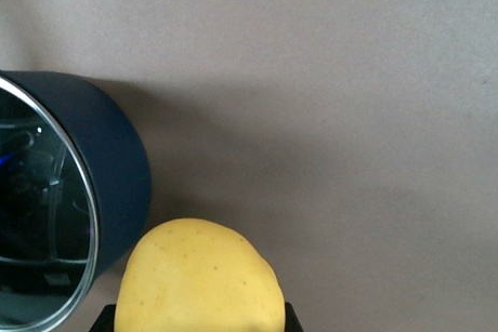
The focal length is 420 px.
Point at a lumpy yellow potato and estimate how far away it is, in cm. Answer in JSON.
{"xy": [198, 324], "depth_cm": 11.4}
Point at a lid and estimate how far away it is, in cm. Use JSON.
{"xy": [5, 273], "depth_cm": 27.3}
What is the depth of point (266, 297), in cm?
12.7
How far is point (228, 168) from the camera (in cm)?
28.7
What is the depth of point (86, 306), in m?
0.348
